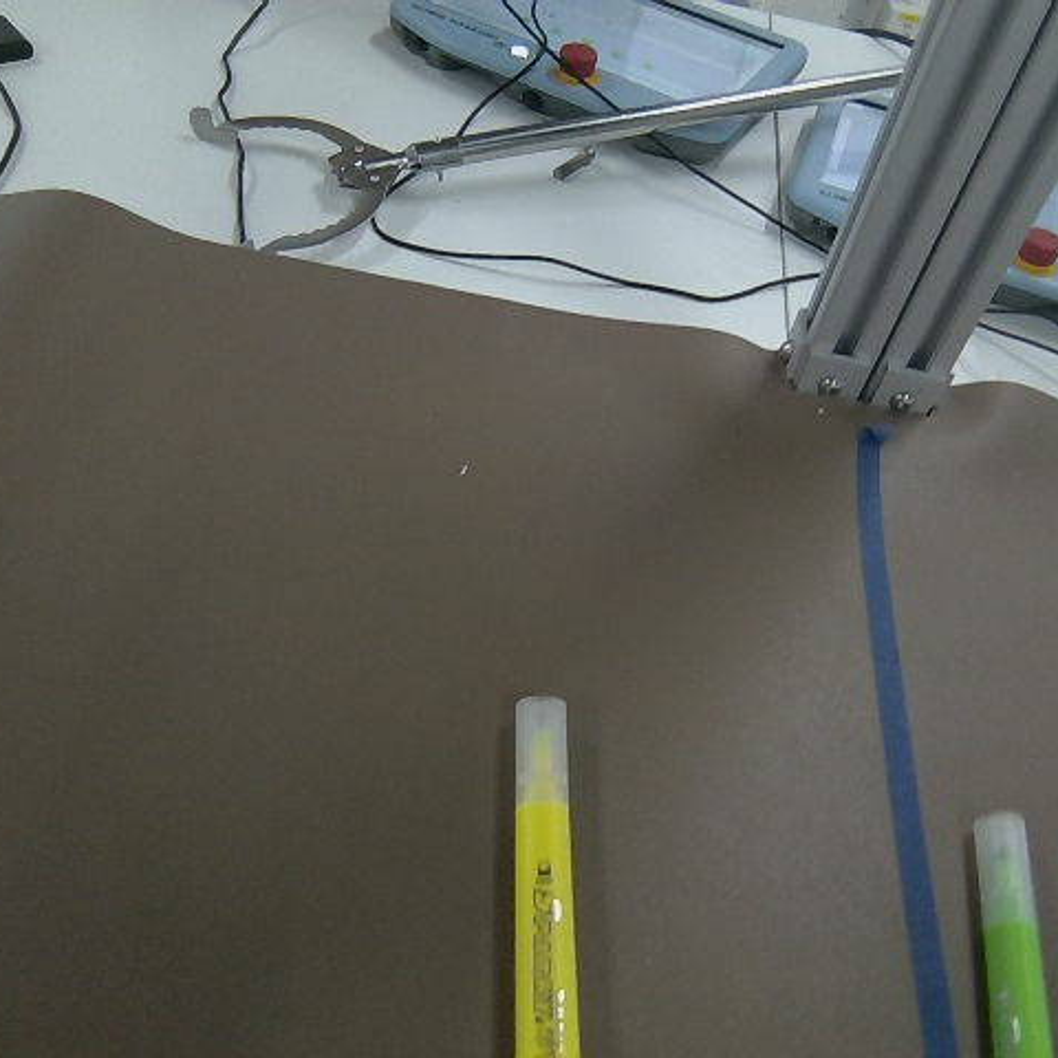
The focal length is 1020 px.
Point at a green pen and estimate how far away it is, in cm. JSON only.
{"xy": [1026, 1012], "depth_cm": 28.0}
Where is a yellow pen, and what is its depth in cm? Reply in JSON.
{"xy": [545, 942], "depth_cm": 27.5}
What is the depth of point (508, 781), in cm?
30.8
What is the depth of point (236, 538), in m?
0.347
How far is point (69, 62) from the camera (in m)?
0.723
